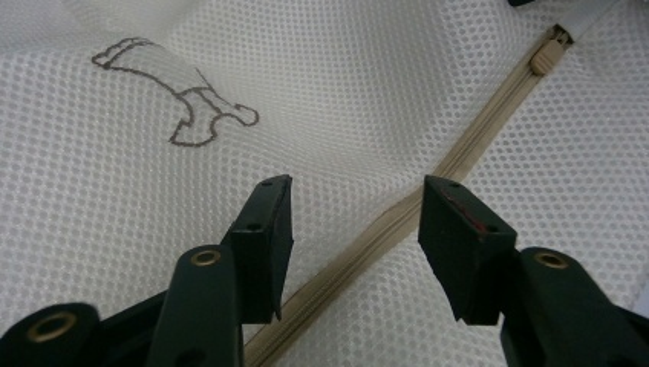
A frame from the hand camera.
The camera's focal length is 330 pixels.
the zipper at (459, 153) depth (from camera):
183 millimetres
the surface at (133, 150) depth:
157 millimetres
